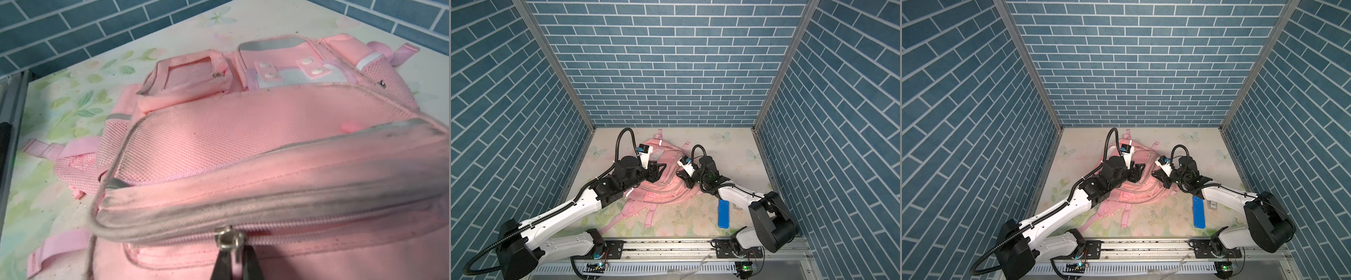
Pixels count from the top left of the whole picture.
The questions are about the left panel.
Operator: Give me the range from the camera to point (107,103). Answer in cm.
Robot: 40.2
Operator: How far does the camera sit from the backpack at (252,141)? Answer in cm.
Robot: 13.9
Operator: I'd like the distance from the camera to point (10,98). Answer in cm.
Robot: 47.0
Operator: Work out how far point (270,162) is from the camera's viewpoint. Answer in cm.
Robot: 10.9
